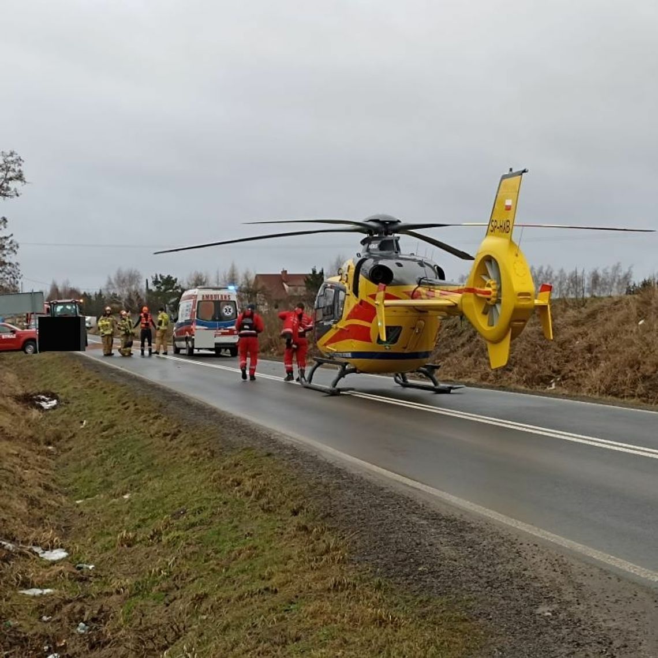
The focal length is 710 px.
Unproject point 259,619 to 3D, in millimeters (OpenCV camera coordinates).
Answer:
(-430, 1798, 4375)

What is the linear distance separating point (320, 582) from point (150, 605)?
59.4 inches

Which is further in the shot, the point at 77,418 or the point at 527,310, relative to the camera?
the point at 77,418

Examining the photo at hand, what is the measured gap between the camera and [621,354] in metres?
17.4

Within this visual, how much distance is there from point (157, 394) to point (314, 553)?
34.5 ft

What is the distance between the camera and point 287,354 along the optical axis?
17719 millimetres

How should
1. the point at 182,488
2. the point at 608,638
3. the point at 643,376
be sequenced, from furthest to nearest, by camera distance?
the point at 643,376, the point at 182,488, the point at 608,638

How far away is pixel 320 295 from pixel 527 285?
6.68 meters

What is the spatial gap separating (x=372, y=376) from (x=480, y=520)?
13.7m

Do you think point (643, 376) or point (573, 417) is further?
point (643, 376)

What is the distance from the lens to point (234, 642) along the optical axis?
418 centimetres

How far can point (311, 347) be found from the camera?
3050cm

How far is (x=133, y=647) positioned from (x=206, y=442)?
16.7ft

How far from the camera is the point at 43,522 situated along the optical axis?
315 inches

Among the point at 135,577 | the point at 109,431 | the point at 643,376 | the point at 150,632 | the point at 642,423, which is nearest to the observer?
the point at 150,632

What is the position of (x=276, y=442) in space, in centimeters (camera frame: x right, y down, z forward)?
(-69, 149, 928)

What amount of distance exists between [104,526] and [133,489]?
46.1 inches

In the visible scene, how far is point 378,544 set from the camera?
5262mm

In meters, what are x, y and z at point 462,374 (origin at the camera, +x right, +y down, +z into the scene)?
(4.16, 1.42, 22.09)

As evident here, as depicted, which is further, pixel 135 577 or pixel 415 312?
pixel 415 312

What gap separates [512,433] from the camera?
9.60 metres

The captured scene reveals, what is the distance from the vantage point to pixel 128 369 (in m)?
22.8

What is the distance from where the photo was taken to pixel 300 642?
398 cm
